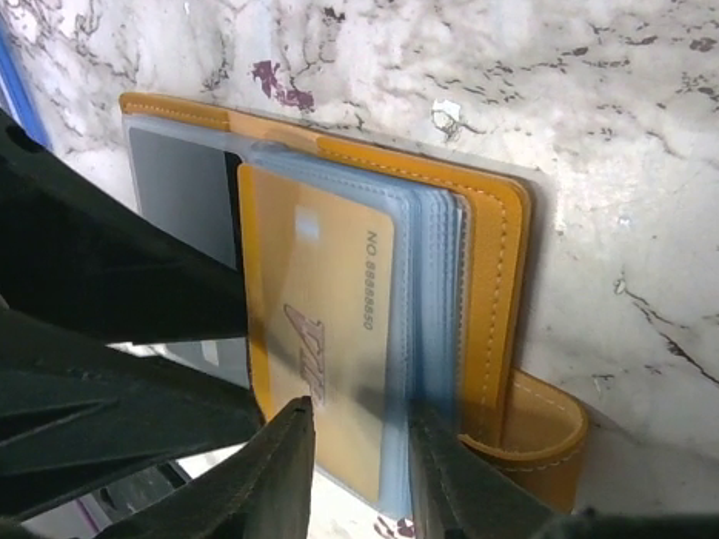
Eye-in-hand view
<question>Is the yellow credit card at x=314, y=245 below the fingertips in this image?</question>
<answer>no</answer>
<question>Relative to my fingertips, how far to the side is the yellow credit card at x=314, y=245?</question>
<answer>left 1.1 cm</answer>
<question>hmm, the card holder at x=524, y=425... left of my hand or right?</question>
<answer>right</answer>
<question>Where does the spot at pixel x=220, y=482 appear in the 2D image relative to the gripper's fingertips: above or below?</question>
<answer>below</answer>
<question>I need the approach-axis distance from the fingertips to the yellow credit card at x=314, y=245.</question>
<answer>~3.0 cm</answer>
